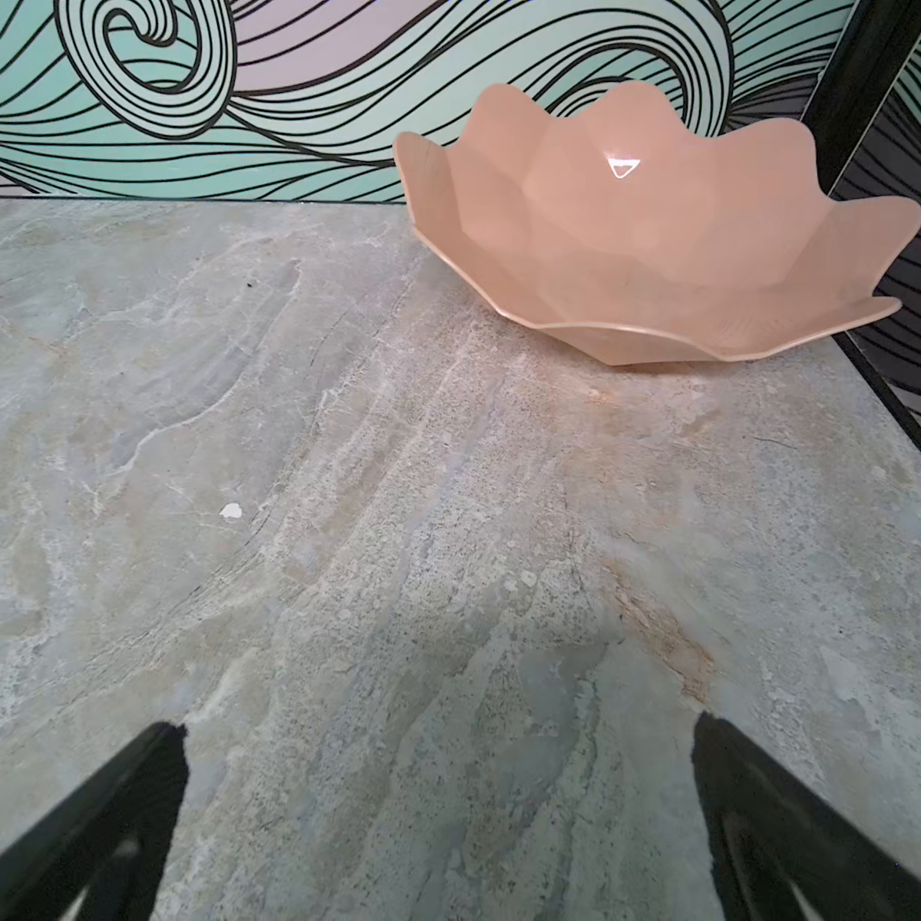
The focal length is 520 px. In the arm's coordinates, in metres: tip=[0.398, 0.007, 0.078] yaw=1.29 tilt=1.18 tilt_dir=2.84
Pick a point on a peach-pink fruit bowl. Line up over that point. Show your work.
Peach-pink fruit bowl: at (661, 244)
Going straight down, the gripper lands at: (417, 820)
Error right in the image ≈ 0.156 m
Error up in the image ≈ 0.295 m
Image right, in the arm's axes = (cos(yaw), sin(yaw)) = (cos(1.29), sin(1.29)) = (0.277, 0.961)
Image up, in the arm's axes = (-sin(yaw), cos(yaw)) = (-0.961, 0.277)
Move = error right · image right + error up · image up = 0.156 · (0.277, 0.961) + 0.295 · (-0.961, 0.277) = (-0.240, 0.232) m
New position = tip + move = (0.398, 0.007) + (-0.240, 0.232) = (0.158, 0.239) m
Distance to move = √((-0.240)² + 0.232²) = 0.334 m
Lined up before moving (within 0.02 m)? 0.334 ≥ 0.02, so no
